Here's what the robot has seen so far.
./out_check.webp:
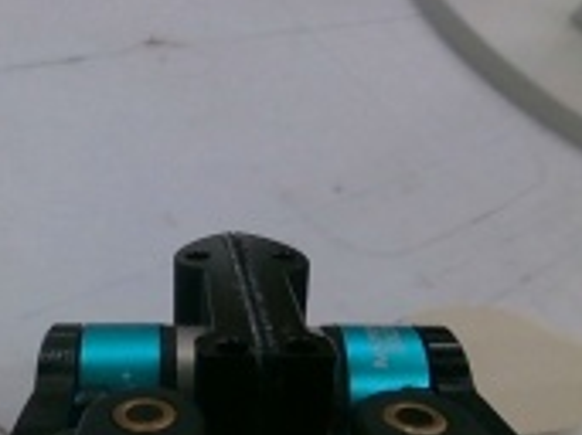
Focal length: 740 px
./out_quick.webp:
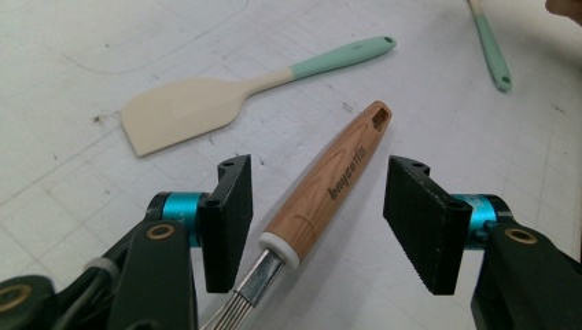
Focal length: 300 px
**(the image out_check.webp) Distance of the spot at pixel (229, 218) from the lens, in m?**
0.207 metres.

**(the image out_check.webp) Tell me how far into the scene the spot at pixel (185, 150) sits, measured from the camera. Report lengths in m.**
0.217 metres.

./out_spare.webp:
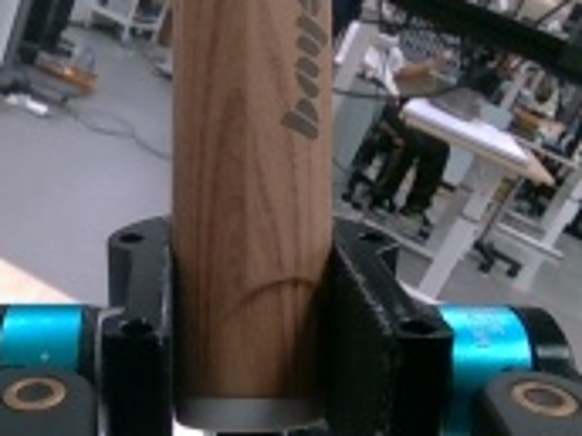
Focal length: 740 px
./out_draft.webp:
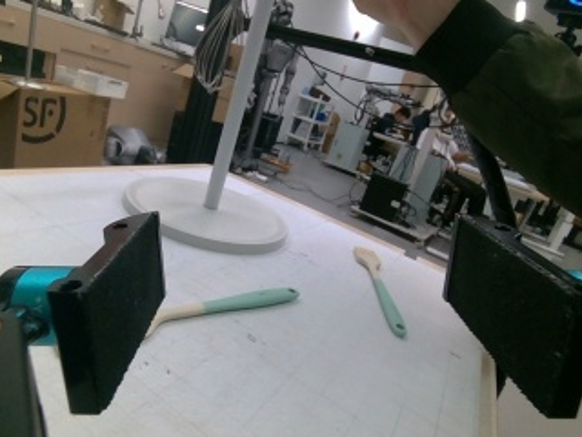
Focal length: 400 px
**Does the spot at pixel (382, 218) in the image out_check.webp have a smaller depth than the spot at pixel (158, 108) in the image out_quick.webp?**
No.

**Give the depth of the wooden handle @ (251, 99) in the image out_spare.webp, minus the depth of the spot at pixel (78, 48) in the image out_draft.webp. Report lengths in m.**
-2.410 metres.

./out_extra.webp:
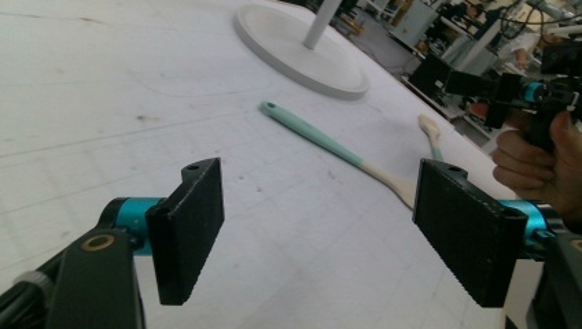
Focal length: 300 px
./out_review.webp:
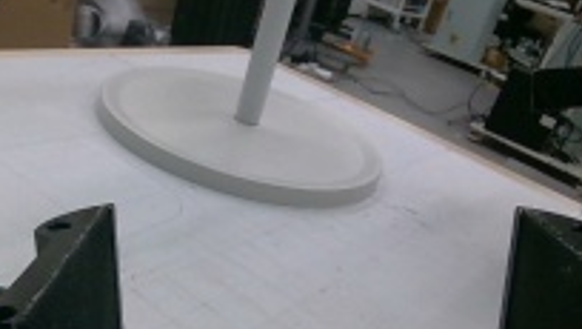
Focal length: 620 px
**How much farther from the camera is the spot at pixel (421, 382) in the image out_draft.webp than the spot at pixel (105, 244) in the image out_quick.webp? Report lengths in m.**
0.185 metres.

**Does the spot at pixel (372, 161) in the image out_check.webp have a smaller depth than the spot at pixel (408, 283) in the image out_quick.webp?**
No.

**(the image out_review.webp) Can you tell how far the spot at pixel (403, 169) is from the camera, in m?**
0.500 metres.

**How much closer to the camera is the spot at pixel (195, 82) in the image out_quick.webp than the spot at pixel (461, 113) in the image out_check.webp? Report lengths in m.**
0.137 metres.

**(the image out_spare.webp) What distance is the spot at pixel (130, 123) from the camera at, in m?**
3.643 metres.

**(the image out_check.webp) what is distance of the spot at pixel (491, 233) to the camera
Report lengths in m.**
0.267 metres.

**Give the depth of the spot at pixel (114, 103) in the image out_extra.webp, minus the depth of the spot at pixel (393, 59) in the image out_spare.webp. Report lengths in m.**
-3.491 metres.

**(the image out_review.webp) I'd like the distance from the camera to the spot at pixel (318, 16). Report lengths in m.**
3.666 metres.

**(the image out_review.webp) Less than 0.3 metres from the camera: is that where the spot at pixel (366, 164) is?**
No.

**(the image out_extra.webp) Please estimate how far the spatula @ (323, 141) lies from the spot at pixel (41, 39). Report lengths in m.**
0.217 metres.

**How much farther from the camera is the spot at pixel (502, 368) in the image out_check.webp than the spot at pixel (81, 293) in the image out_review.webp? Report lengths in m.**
0.132 metres.

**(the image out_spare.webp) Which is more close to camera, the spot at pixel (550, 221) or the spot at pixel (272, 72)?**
The spot at pixel (272, 72).

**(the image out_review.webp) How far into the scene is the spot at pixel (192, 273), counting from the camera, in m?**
0.277 metres.

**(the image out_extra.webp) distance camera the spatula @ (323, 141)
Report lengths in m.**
0.266 metres.

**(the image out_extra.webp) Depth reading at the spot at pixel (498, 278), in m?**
0.069 metres.

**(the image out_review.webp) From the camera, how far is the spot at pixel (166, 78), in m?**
0.489 metres.

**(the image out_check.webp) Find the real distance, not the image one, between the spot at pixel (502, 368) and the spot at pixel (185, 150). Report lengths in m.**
0.108 metres.

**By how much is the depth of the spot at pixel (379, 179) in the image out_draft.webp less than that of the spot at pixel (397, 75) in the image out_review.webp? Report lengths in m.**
0.693 metres.

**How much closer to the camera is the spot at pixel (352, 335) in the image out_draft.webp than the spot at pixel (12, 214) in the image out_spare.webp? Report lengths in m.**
1.846 metres.

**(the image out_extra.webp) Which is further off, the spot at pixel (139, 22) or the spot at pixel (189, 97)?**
The spot at pixel (139, 22).

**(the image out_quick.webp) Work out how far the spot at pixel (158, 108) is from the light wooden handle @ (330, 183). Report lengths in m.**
0.101 metres.

